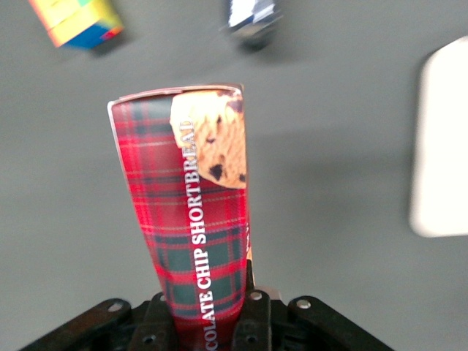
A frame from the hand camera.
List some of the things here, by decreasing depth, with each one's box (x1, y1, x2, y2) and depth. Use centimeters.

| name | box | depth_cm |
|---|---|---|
| white rectangular object | [410, 37, 468, 237] | 40.2 |
| colorful puzzle cube | [29, 0, 123, 49] | 31.7 |

